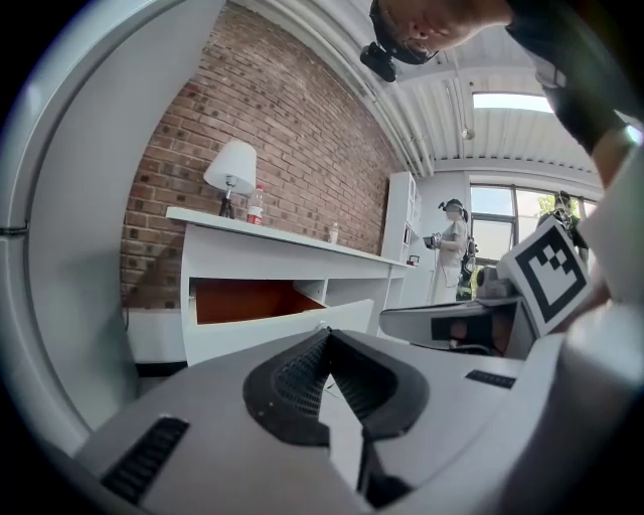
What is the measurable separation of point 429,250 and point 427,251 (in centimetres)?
3.9

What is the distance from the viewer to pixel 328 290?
1024 millimetres

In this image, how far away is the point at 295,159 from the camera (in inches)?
33.74

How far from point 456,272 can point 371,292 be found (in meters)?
1.126

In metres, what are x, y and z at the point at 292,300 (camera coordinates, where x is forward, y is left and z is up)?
(0.453, 0.099, -0.133)

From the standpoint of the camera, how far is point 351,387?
2.89 inches

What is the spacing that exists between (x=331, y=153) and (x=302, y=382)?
1.339 metres

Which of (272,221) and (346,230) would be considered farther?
(346,230)

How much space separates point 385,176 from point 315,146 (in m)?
1.239

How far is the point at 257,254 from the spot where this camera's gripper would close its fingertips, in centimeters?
20.4

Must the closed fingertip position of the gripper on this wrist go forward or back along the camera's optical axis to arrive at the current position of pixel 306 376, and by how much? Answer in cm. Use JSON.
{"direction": "back", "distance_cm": 3.9}

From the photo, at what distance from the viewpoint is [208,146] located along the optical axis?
511 millimetres

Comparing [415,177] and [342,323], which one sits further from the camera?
[415,177]

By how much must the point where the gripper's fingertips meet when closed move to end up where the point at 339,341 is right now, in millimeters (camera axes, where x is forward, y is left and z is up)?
(-18, -2, -2)

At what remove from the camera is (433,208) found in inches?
93.06

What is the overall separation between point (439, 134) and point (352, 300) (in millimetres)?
2897

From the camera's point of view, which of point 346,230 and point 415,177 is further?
point 415,177

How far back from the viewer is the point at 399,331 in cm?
12.9

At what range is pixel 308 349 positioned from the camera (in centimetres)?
7.7

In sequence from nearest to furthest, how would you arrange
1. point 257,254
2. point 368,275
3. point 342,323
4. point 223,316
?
point 342,323, point 257,254, point 223,316, point 368,275

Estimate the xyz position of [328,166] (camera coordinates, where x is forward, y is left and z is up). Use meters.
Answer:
(1.063, -0.031, 0.696)

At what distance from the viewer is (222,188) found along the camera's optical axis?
1.859 ft

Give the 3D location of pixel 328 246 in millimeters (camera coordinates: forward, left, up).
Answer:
(303, -8, 21)

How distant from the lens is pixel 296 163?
0.868 m

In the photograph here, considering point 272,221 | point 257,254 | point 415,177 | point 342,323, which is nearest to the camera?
point 342,323

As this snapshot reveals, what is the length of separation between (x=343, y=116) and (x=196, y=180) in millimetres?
1343

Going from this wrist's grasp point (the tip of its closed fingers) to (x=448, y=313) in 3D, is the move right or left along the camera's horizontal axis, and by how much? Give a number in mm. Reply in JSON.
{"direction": "right", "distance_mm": 89}
